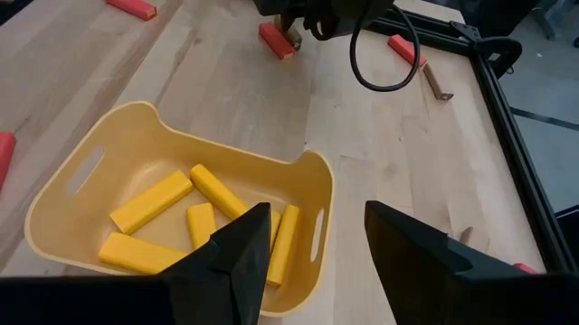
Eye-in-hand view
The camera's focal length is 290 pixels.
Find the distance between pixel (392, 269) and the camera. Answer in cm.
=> 8.4 cm
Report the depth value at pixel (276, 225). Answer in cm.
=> 28.2 cm
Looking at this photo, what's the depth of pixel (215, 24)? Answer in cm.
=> 46.4 cm
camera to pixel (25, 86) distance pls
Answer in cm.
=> 33.2 cm
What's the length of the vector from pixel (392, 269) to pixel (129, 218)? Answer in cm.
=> 24.4 cm
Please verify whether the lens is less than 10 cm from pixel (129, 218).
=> no
